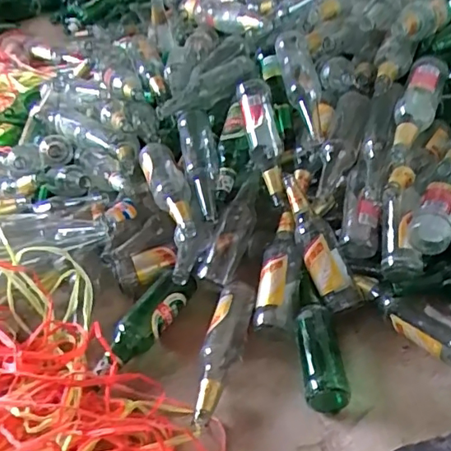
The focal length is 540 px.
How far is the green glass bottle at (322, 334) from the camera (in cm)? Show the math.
Opposite edges: (303, 270), (338, 412)
Physical size: about 23.9 cm
Size in pixels = sqrt((338 - 303)^2 + (412 - 270)^2) = 146 px
Depth = focal length * physical size / size in pixels = 540 * 23.9 / 146 = 88.4 cm
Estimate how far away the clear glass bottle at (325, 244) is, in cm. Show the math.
Opposite edges: (286, 174), (346, 309)
Physical size: about 26.1 cm
Size in pixels = sqrt((346 - 286)^2 + (309 - 174)^2) = 148 px
Depth = focal length * physical size / size in pixels = 540 * 26.1 / 148 = 95.2 cm
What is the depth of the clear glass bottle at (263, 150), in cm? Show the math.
Opposite edges: (250, 79), (280, 207)
Physical size: about 25.4 cm
Size in pixels = sqrt((280 - 250)^2 + (207 - 79)^2) = 131 px
Depth = focal length * physical size / size in pixels = 540 * 25.4 / 131 = 104.7 cm
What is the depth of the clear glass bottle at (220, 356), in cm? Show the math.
Opposite edges: (245, 282), (193, 426)
Physical size: about 24.6 cm
Size in pixels = sqrt((245 - 193)^2 + (426 - 282)^2) = 153 px
Depth = focal length * physical size / size in pixels = 540 * 24.6 / 153 = 86.8 cm
